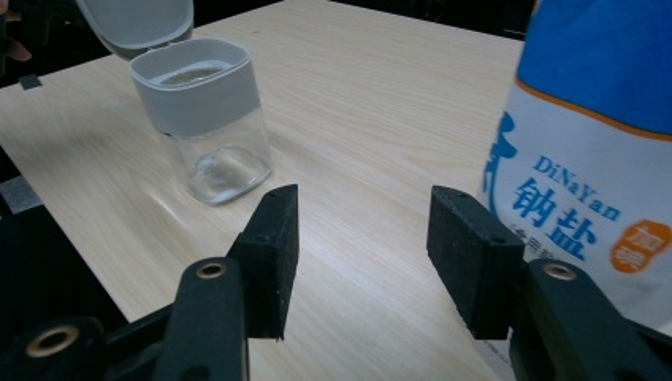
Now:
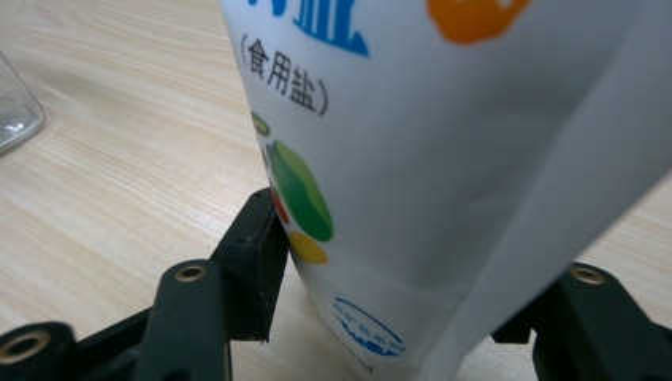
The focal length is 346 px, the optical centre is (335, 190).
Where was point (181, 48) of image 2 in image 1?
[345, 120]
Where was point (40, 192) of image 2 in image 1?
hidden
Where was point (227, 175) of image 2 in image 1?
[391, 222]
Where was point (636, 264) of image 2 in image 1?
out of view
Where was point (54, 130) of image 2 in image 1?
[276, 175]
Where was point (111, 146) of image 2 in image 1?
[314, 191]
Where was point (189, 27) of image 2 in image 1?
[348, 103]
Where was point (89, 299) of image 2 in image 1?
[322, 286]
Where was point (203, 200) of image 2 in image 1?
[378, 237]
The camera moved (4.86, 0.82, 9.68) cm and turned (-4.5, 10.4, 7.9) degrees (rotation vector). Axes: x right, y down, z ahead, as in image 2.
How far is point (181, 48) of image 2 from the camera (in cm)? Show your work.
Match in image 1: (345, 120)
Lens distortion: small
With the camera's turn undone = (345, 120) rotated by (4.5, -10.4, -7.9) degrees = (269, 94)
Shift in x = 269 - 181 = 88 px
Pixels from centre = 269 - 335 = -66 px
Depth = (focal length × move right - pixels from centre × move ahead) / shift = (346 × 4.86 - (-66) × 9.68) / 88 = (1681.56 - (-638.88)) / 88 = 2320.44 / 88 = 26.4 cm
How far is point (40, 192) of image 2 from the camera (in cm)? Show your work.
Match in image 1: hidden, so can't triangulate
Depth ≈ 15.9 cm
